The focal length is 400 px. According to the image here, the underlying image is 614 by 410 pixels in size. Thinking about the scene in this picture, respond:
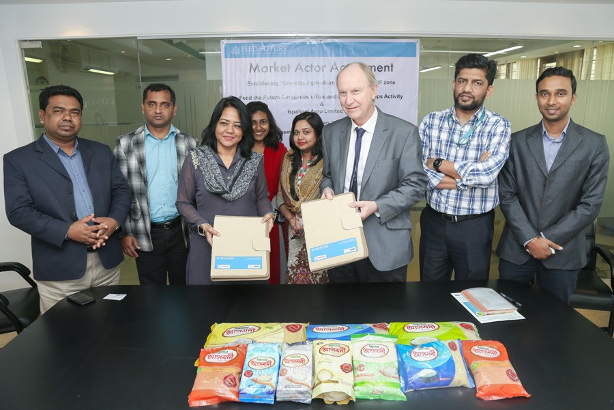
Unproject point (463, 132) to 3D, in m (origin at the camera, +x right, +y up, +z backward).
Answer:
(1.00, 0.46, -2.58)

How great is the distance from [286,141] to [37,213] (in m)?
2.32

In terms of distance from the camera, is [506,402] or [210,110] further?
[210,110]

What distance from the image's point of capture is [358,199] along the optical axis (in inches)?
91.8

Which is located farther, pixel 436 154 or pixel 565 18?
pixel 565 18

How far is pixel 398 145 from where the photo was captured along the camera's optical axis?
228 cm

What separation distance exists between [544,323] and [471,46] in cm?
330

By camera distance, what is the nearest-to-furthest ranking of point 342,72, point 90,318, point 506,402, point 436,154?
point 506,402 < point 90,318 < point 342,72 < point 436,154

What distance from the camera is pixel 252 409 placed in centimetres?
117

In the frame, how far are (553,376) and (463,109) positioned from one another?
173 cm

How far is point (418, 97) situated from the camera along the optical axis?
4129 millimetres

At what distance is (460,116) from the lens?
8.54 ft

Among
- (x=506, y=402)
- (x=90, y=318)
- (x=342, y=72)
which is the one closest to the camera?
(x=506, y=402)

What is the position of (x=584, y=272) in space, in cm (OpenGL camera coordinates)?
(217, -53, -317)

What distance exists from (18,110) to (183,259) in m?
2.58

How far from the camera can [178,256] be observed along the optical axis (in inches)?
115

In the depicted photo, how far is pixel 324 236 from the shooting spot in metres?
1.91

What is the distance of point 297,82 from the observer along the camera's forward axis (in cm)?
401

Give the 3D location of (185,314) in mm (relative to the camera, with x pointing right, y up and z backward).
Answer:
(-518, -469, -1729)

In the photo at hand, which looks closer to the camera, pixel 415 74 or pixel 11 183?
pixel 11 183

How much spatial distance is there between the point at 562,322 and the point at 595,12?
3854 millimetres

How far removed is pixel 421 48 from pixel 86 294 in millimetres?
3653

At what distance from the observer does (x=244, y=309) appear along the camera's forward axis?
1.78m
